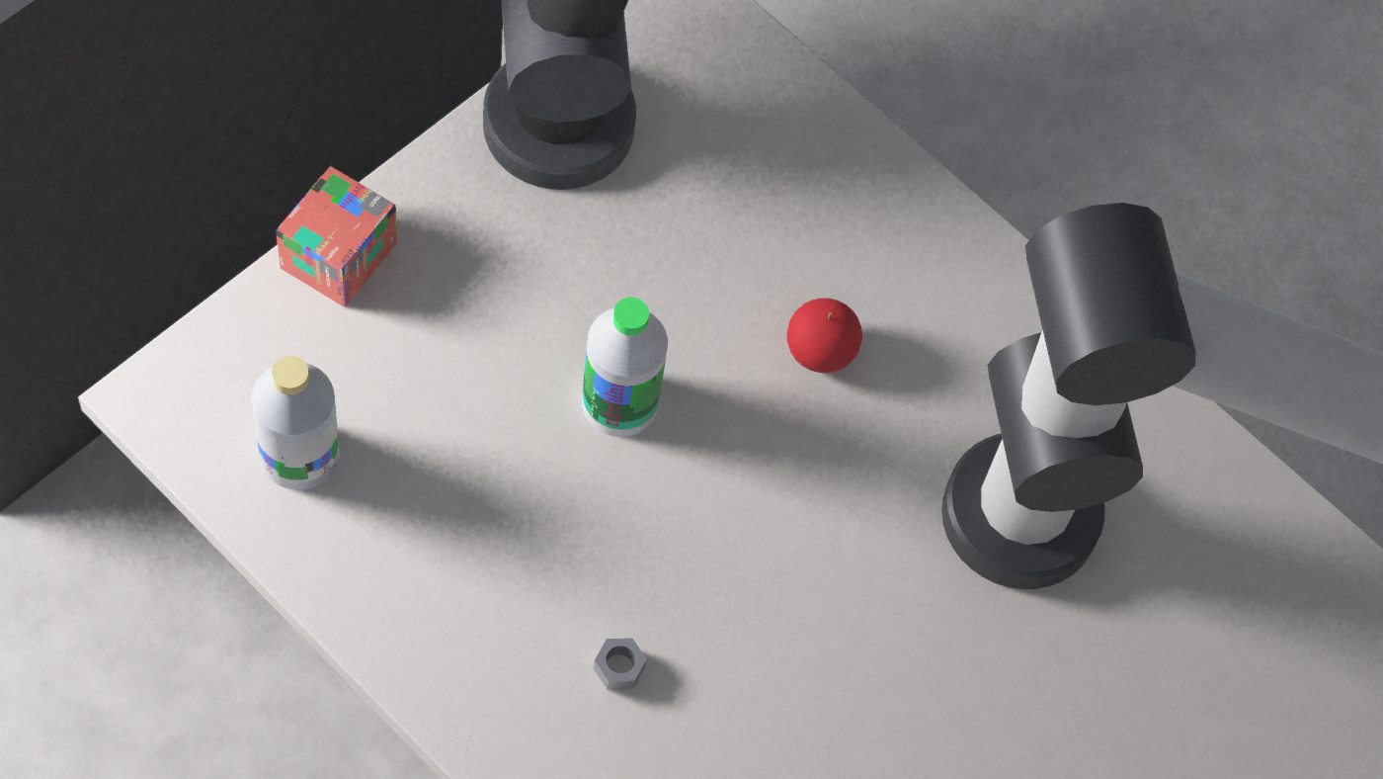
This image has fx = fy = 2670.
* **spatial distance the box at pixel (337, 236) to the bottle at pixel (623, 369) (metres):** 0.30
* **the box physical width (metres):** 0.09
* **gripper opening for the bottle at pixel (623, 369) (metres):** 0.07
